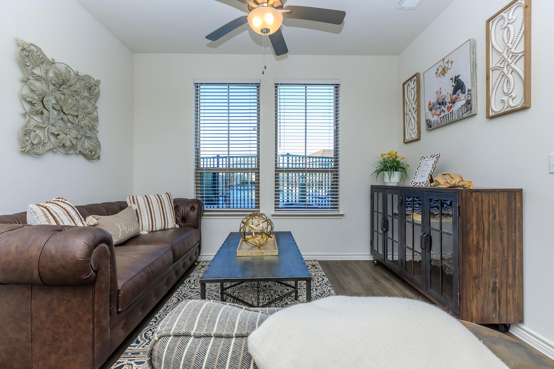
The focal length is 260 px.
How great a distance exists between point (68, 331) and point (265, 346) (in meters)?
1.51

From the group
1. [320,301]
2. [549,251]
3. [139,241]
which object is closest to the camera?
[320,301]

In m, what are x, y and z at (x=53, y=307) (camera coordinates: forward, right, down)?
(1.30, -1.13, 0.62)

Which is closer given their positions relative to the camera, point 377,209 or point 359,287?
point 359,287

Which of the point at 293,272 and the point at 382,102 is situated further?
the point at 382,102

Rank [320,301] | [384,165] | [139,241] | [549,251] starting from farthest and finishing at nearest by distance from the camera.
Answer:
[384,165] > [139,241] > [549,251] > [320,301]

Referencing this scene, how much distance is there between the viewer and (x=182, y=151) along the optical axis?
3.49 meters

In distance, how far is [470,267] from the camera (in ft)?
5.78

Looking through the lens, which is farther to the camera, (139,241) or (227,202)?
(227,202)

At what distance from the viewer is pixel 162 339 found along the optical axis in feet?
1.38

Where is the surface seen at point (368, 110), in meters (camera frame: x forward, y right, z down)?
(3.52, 1.25, -1.02)

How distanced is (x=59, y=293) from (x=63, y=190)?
1386 mm

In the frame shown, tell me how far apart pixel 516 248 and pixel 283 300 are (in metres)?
1.75

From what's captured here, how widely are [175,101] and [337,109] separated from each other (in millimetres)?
2217

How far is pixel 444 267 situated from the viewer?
6.44 ft

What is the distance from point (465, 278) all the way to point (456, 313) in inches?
10.5

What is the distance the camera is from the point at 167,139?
3.48m

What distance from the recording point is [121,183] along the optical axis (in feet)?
10.5

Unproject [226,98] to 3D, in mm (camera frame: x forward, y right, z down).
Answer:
(3494, -692, -1175)

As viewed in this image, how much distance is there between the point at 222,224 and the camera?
3488 mm

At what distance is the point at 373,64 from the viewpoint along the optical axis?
11.5ft

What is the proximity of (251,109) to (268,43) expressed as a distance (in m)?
0.82

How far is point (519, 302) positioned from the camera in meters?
1.76
